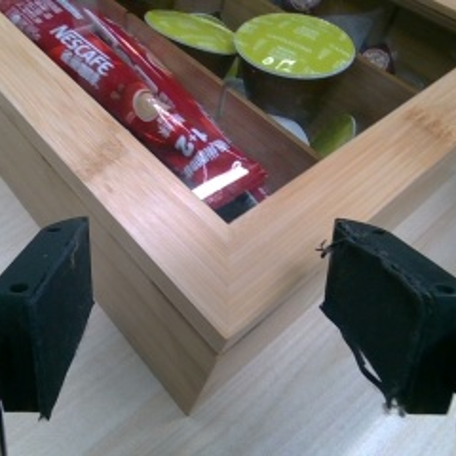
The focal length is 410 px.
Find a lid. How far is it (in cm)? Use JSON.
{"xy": [293, 44], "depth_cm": 18.1}
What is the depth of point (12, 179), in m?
0.210
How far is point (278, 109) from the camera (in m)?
0.189
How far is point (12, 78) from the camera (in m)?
0.145
